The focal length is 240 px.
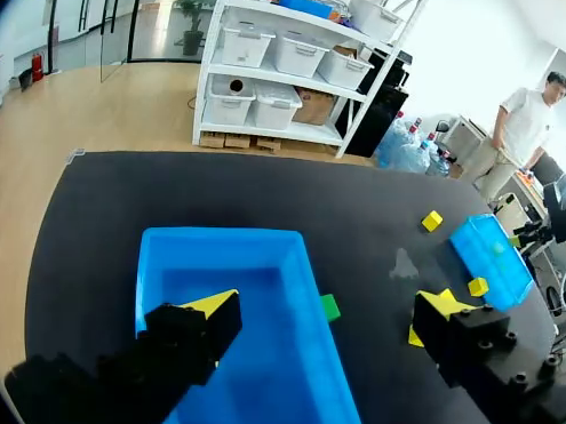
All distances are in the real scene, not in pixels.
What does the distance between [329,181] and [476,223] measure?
37.1 centimetres

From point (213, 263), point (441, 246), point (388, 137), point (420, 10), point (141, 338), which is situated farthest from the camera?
point (388, 137)

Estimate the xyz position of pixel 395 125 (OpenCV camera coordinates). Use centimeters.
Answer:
(91.4, -73.5, 176.1)

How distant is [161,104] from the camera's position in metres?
1.69

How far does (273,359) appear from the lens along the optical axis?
228 mm

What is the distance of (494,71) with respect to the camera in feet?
5.43

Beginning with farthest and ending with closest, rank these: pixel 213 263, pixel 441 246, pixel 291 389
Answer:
pixel 441 246, pixel 213 263, pixel 291 389

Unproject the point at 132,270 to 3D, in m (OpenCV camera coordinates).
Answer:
(-0.190, 0.070, 0.249)

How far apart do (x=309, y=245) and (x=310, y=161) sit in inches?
7.88

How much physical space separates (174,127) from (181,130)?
75 millimetres

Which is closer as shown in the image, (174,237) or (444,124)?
(174,237)

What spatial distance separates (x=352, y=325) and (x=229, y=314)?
0.762 feet

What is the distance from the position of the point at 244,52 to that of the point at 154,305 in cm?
134.5

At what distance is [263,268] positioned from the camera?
29.4 centimetres

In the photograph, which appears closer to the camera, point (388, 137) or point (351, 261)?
point (351, 261)

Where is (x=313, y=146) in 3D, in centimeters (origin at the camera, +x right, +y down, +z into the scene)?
(23.5, -51.5, 184.5)

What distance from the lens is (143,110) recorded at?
158.9 cm

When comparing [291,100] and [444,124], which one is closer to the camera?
[291,100]

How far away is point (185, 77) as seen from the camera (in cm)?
210.4

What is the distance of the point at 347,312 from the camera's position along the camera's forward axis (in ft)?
0.94

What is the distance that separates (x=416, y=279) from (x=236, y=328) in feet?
1.16

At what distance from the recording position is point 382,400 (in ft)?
0.69

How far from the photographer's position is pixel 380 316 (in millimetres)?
293
